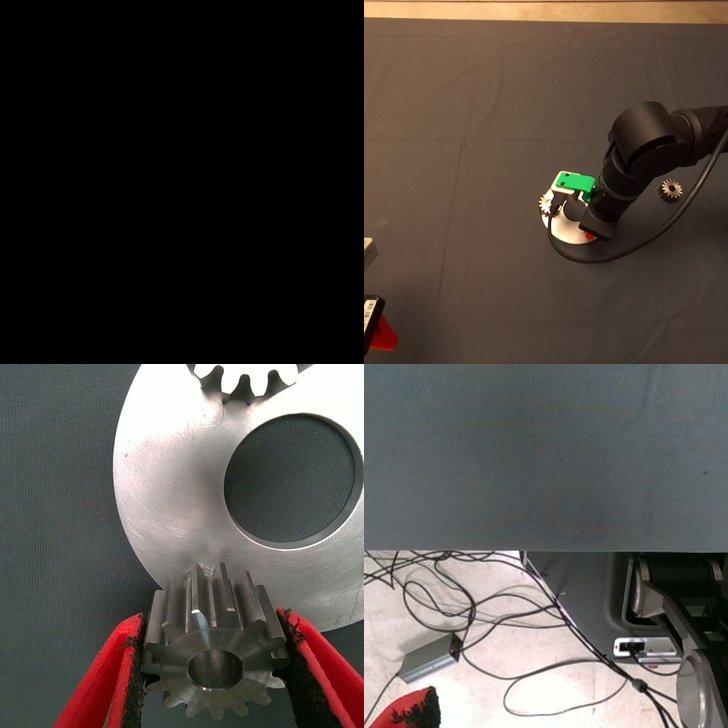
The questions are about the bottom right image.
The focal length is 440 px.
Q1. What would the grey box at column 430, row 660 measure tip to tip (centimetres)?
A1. 23.1

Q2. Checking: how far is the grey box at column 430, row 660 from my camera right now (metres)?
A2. 1.390

